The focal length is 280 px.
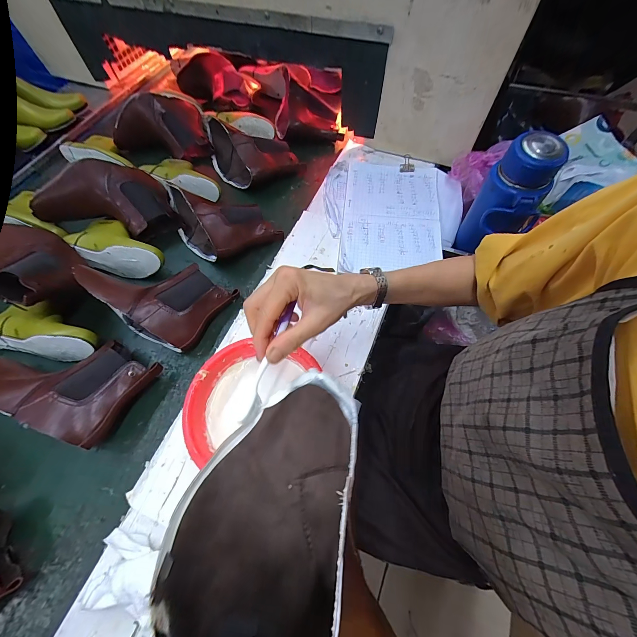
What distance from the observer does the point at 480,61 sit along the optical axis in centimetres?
50.2

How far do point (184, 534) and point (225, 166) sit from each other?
32.60 inches

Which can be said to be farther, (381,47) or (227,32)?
(227,32)

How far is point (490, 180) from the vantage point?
48.6 cm

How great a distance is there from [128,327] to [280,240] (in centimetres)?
34.9

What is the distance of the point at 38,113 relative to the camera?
2.542 feet

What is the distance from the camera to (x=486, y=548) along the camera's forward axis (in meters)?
0.217

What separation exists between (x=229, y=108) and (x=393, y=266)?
2.263ft

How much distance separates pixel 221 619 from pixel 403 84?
809mm

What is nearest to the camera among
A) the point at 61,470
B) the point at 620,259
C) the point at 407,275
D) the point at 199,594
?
the point at 199,594

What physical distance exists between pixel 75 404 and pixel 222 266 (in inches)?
13.24

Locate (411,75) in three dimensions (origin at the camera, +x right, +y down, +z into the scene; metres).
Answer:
(0.183, -0.479, 0.555)

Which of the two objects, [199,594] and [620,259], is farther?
[620,259]

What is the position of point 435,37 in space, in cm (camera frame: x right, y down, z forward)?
(21.5, -51.7, 51.8)

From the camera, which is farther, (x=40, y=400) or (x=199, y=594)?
(x=40, y=400)

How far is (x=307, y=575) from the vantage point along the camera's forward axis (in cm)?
20.4

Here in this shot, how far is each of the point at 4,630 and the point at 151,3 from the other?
3.856 ft

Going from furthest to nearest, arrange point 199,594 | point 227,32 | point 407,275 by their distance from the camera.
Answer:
point 227,32, point 407,275, point 199,594

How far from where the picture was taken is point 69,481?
0.441 metres

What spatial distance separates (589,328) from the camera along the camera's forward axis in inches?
6.69

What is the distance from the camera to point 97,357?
1.500 ft

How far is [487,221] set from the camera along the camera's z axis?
500 millimetres

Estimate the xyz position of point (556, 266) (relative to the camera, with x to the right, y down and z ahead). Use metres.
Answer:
(0.213, -0.047, 0.253)
